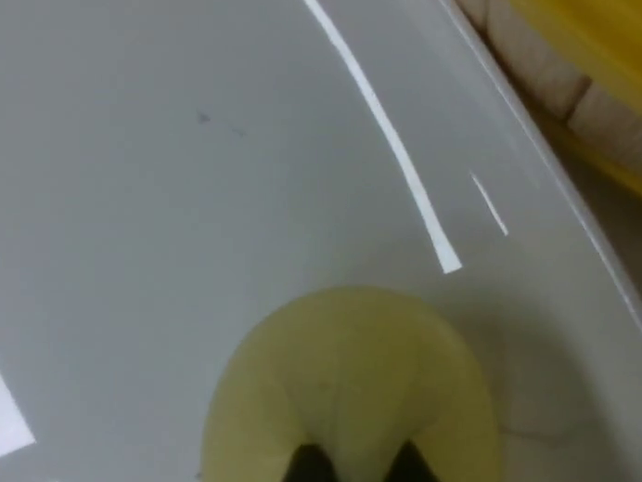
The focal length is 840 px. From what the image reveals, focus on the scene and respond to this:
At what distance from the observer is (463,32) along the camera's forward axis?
0.139 meters

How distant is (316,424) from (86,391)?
67 mm

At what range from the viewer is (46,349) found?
0.548ft

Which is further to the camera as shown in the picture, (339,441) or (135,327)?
(135,327)

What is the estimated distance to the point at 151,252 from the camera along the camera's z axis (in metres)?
0.163

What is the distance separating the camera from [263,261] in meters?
0.158

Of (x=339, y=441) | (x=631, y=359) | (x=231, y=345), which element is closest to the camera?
(x=339, y=441)

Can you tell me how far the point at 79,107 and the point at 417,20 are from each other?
6.9cm

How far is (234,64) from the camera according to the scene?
16.1 cm

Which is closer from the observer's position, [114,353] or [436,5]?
[436,5]

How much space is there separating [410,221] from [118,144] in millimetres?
59

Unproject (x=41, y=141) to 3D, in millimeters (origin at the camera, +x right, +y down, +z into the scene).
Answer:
(-56, -20, 169)

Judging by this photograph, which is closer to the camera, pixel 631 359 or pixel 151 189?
pixel 631 359

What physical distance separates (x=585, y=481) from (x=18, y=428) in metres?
0.109

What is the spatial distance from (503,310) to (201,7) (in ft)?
0.262

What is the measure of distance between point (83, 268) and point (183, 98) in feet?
0.127

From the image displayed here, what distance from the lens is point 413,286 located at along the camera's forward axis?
5.97 inches

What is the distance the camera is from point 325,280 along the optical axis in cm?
15.5

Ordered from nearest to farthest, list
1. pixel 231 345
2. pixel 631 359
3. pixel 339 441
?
pixel 339 441 < pixel 631 359 < pixel 231 345

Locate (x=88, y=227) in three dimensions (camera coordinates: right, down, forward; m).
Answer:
(-0.046, -0.003, 0.166)

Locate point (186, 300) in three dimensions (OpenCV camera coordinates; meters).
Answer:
(-0.026, 0.011, 0.162)

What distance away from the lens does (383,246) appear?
152 mm

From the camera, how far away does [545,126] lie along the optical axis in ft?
0.476
